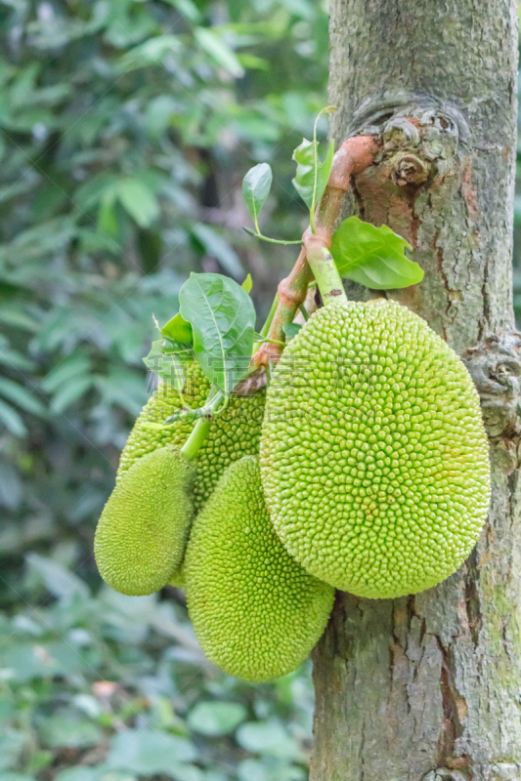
Prompt: What is the true length of the green leaf @ <219, 327>, not its size in pixels? (in centimeters)
Response: 12.3

Prompt: Check whether the jackfruit @ <375, 452> measures more than 40 centimeters from side to side. Write 1 for yes and 0 for no.
Response: 0

Prompt: Measure the width of the tree branch from the image. (in centimeters)
Response: 3.1

Prompt: Would you mind estimating how wide the green leaf @ <219, 327> is? (in centimeters)
Response: 6.4

Prompt: What's the distance between the jackfruit @ <375, 452> and the tree branch @ <325, 231>? (in centimeters)
Response: 27.2

